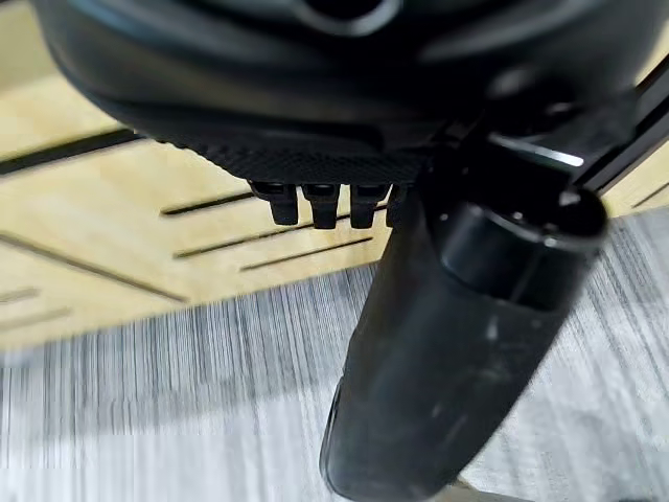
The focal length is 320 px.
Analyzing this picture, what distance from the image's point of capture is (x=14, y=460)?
0.558m

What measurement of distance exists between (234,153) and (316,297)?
563 millimetres

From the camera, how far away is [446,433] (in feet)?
0.222

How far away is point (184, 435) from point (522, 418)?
0.583 meters

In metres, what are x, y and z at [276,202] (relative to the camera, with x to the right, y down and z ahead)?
(-0.034, -0.028, 0.144)

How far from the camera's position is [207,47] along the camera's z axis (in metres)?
0.042

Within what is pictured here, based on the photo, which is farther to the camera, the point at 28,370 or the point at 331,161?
the point at 28,370

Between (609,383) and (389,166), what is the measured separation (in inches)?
26.97

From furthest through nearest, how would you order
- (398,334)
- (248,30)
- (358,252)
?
(358,252), (398,334), (248,30)

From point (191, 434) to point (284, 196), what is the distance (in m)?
0.592

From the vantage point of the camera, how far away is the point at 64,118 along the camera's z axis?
16.2 cm

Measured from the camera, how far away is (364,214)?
157mm

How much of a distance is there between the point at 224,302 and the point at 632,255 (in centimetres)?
79.9

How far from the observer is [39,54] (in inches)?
5.08

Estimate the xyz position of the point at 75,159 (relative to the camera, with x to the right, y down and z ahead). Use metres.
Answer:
(-0.166, -0.063, 0.191)

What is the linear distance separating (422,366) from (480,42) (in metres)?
0.052

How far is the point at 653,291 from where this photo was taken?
59.2 centimetres

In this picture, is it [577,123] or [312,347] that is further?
[312,347]

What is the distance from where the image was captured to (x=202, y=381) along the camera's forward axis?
586mm

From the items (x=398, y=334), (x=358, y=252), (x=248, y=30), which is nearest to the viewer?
(x=248, y=30)

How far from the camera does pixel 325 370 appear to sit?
1.906 feet

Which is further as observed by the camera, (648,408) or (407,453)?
(648,408)

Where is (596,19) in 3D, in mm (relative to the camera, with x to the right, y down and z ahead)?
(32, -31, 41)
